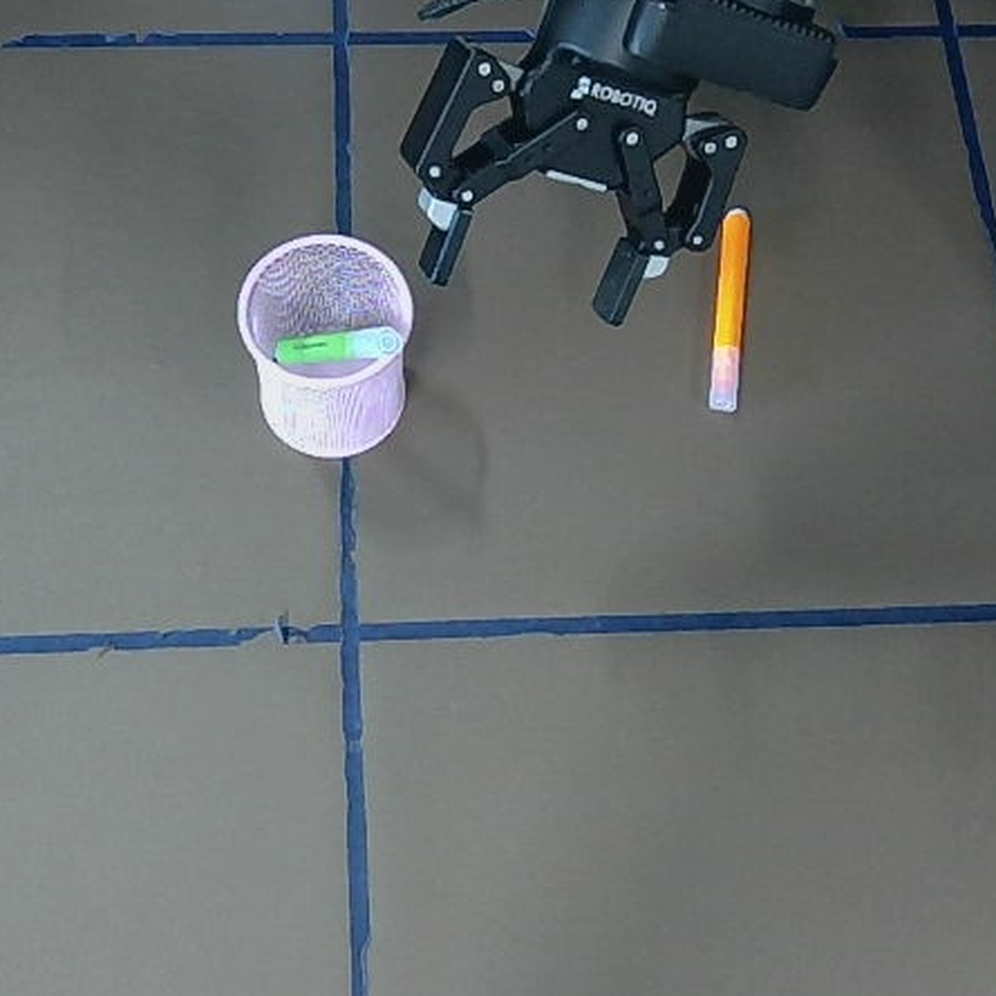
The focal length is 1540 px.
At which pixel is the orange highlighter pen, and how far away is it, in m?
(737, 238), 0.938 m
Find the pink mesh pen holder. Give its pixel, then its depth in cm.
(323, 314), 89.6 cm
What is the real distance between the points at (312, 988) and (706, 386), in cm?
40.2
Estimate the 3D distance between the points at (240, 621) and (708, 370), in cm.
31.0
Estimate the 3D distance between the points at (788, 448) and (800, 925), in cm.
26.4
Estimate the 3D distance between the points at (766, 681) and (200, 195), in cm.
44.0
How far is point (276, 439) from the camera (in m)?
0.88
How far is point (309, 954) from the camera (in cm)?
76.7
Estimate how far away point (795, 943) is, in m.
0.78
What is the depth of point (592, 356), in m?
0.91
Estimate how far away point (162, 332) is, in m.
0.91
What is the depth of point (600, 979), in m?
0.76
